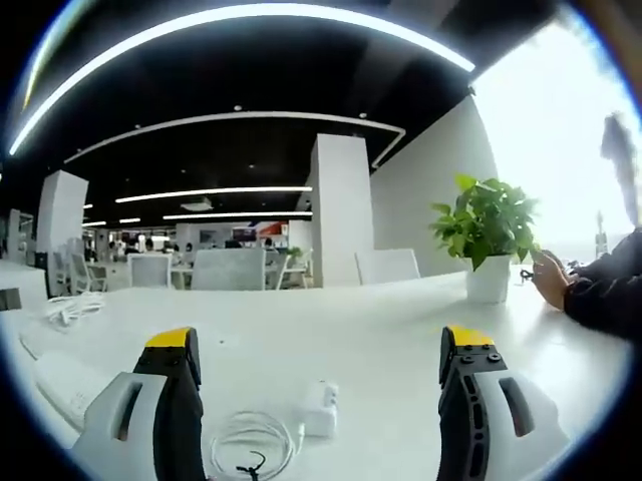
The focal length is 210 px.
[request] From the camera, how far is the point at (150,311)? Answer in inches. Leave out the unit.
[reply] 17.3
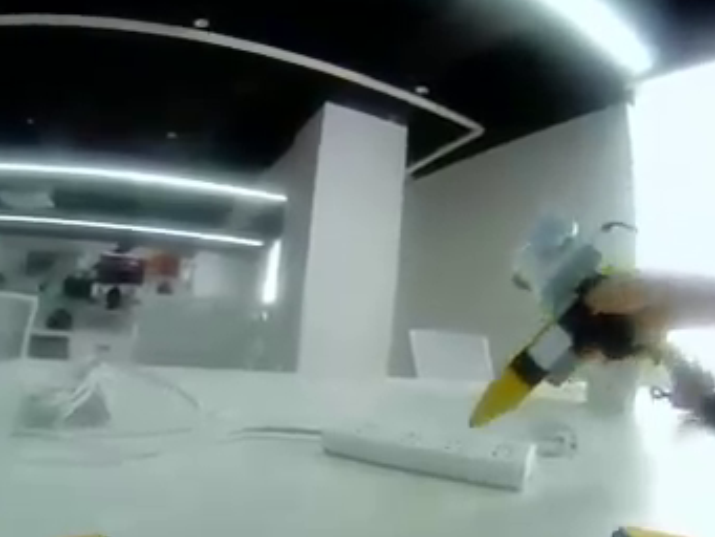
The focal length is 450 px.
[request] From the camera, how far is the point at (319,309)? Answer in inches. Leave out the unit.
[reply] 117.5
